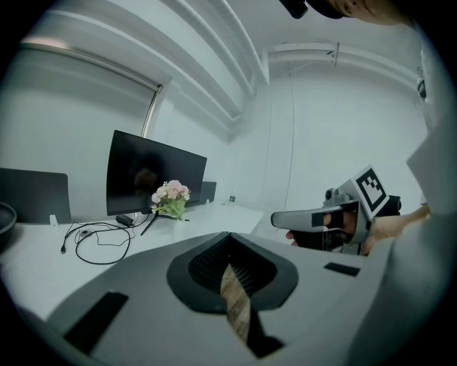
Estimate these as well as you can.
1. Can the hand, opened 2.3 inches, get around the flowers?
no
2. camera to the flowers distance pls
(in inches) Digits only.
15.6
